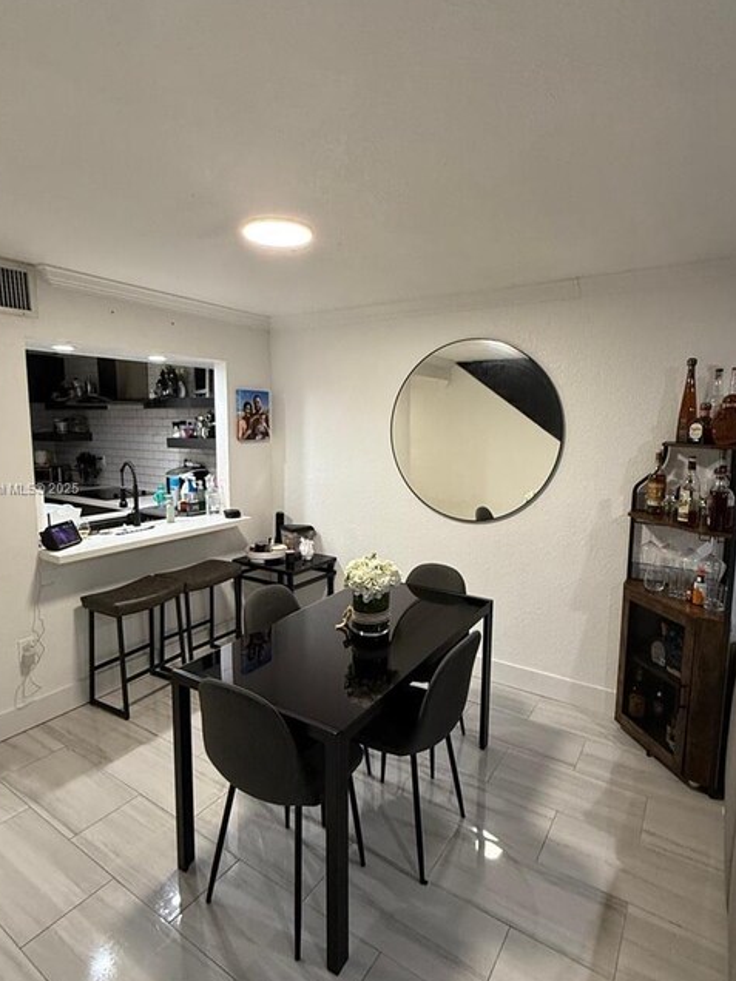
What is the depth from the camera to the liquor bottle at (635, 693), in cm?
267.2
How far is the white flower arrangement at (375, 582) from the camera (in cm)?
206.6
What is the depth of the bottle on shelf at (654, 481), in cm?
254.1
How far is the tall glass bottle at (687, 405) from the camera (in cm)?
242.8
